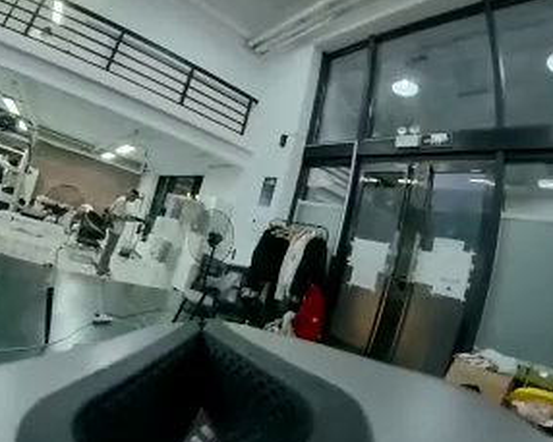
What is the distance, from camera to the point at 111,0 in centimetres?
325.2

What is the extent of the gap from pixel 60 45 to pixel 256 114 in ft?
11.464

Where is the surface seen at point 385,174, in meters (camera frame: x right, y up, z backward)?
(1.308, 0.525, -3.458)

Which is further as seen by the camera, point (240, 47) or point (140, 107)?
point (240, 47)

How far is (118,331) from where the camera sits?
242.5cm

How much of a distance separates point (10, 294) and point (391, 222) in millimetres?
4077

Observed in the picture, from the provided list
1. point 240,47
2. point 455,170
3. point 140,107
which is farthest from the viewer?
point 240,47

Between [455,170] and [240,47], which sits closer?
[455,170]

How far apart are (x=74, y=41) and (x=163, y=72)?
144.3 centimetres

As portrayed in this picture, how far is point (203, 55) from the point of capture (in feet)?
14.443

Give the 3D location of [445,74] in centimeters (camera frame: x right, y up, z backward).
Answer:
(207.2, 163.6, -308.2)

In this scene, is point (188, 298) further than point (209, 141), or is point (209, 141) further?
point (209, 141)

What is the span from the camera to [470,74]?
285.4cm

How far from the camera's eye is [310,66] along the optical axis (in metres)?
4.360

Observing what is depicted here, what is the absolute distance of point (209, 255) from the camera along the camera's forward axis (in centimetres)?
399.4

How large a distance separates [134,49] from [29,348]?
13.361 feet

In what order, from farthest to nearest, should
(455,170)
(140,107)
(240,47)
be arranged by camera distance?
(240,47) > (140,107) > (455,170)

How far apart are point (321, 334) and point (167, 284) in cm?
287.9

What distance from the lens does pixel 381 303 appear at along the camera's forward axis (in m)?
3.173

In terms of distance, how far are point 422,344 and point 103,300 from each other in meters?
3.475

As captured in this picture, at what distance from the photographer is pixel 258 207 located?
4.485 metres

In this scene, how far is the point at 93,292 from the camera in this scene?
10.510 feet

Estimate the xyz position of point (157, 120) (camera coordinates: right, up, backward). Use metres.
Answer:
(-1.739, 1.493, -3.902)
